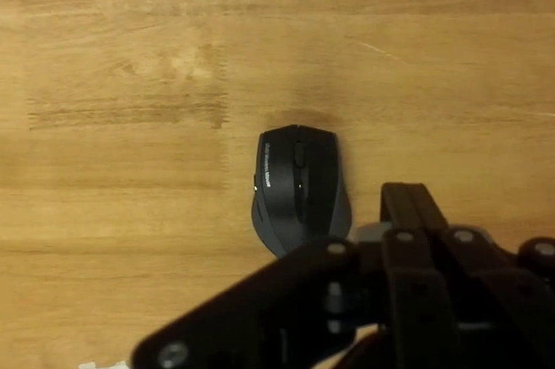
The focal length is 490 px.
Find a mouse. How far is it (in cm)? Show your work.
Location: (297, 182)
Edge pixels: (253, 197), (343, 180)
Size in pixels = sqrt((343 - 253)**2 + (197 - 180)**2) = 92 px
Physical size ~ 6.3 cm
Depth = focal length * physical size / size in pixels = 490 * 6.3 / 92 = 33.6 cm
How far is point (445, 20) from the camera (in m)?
0.341
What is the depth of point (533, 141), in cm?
36.2
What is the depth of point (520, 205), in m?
0.372
